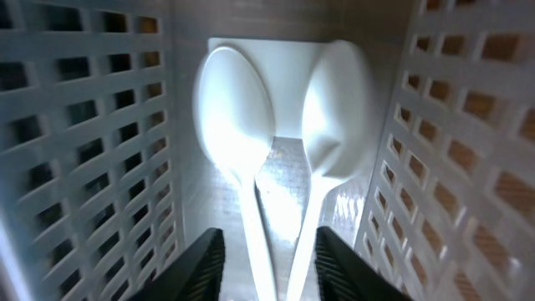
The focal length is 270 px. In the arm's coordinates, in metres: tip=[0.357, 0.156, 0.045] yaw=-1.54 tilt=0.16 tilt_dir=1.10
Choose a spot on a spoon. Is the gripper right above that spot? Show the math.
Spoon: at (232, 113)
Going straight down, the gripper lands at: (278, 183)
Error right in the image ≈ -0.022 m
Error up in the image ≈ 0.038 m
Image right, in the arm's axes = (cos(yaw), sin(yaw)) = (cos(-1.54), sin(-1.54)) = (0.031, -1.000)
Image up, in the arm's axes = (-sin(yaw), cos(yaw)) = (1.000, 0.031)
Move = error right * image right + error up * image up = -0.022 * (0.031, -1.000) + 0.038 * (1.000, 0.031) = (0.037, 0.023) m
New position = tip + move = (0.357, 0.156) + (0.037, 0.023) = (0.394, 0.179) m
Length of the move = sqrt(0.037^2 + 0.023^2) = 0.044 m
Lined up (within 0.02 m)? 0.044 >= 0.02, so no
